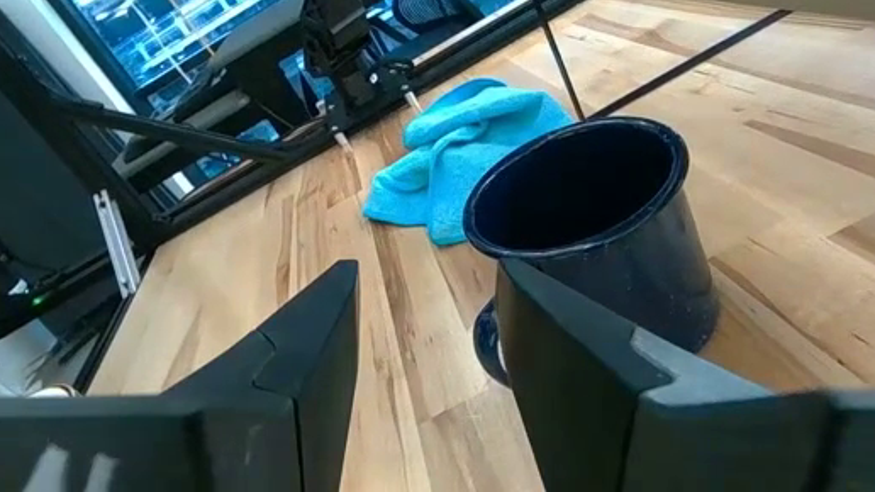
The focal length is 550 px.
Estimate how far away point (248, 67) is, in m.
1.062
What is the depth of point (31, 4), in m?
3.393
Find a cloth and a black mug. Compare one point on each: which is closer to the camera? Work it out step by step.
Cloth: pixel (490, 116), depth ≈ 50.7 cm
Black mug: pixel (577, 206), depth ≈ 30.2 cm
Comparison: 30.2 < 50.7
Closer: black mug
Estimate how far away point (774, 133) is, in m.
0.345
